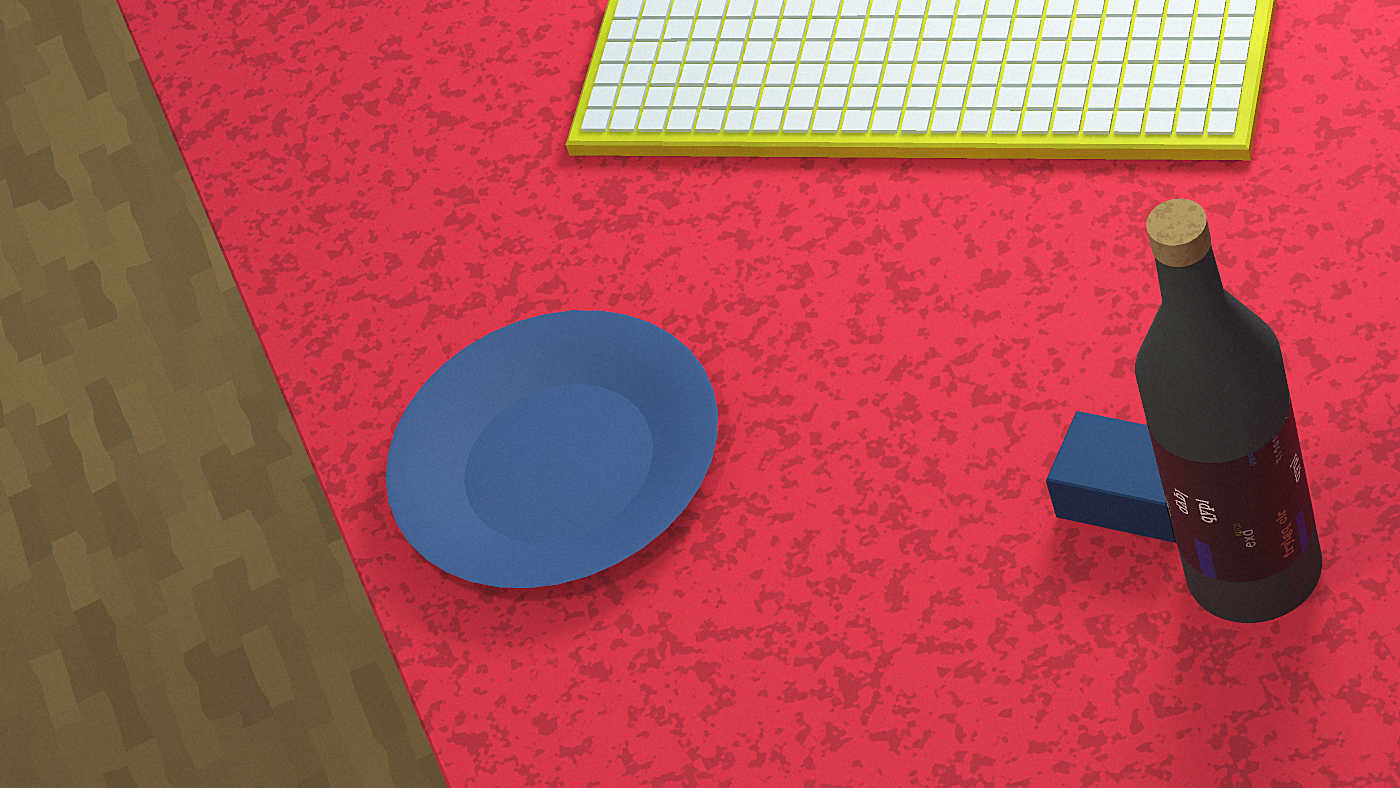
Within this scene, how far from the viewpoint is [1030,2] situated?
2.44 m

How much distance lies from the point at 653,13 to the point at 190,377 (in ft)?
4.10

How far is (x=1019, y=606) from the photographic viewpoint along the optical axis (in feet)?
7.18

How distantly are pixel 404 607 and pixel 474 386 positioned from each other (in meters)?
0.15

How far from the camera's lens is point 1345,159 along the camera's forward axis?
232.7cm

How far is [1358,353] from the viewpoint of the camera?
7.342 ft

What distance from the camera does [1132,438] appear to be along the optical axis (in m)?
2.19

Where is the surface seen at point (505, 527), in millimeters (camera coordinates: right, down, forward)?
(-115, 79, 2304)

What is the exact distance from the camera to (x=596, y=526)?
2288mm

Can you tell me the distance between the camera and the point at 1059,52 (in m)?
2.41

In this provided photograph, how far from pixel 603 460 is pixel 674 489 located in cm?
6.0

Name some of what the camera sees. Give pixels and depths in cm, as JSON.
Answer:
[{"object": "keyboard", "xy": [926, 79], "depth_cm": 242.3}, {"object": "bottle", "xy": [1224, 433], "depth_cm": 201.0}]

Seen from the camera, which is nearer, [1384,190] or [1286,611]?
[1286,611]

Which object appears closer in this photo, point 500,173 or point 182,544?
point 500,173

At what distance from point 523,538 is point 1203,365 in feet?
1.59

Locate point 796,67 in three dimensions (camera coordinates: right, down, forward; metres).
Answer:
(0.061, -0.205, 2.459)

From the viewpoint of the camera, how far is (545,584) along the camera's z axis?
7.380 ft

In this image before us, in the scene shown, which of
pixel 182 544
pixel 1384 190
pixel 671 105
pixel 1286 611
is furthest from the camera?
pixel 182 544
